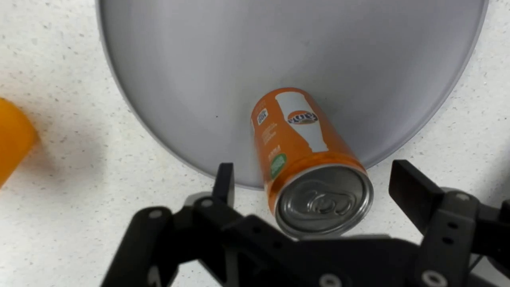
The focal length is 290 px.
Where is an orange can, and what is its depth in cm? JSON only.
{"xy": [317, 185], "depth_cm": 15.2}
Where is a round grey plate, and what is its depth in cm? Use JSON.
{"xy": [374, 54], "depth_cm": 22.5}
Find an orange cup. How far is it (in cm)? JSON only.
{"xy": [18, 134], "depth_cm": 20.4}
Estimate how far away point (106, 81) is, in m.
0.21
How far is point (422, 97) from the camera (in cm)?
24.6
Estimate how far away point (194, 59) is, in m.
0.21
